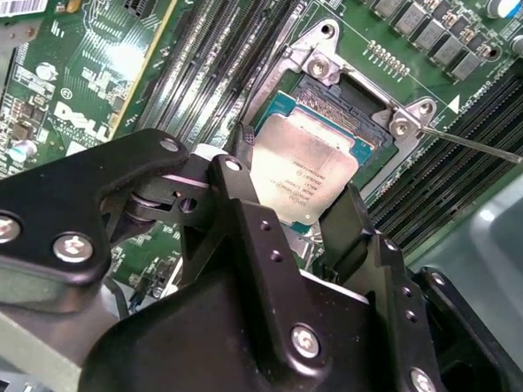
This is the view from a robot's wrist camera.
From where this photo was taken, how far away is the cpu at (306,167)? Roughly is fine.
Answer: 6 inches
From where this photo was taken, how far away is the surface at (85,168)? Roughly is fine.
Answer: 3 inches
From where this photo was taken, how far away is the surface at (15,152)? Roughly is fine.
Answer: 7 inches
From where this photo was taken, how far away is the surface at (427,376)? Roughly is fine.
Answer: 3 inches
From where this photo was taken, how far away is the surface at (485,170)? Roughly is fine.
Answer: 7 inches
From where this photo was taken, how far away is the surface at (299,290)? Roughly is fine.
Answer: 3 inches
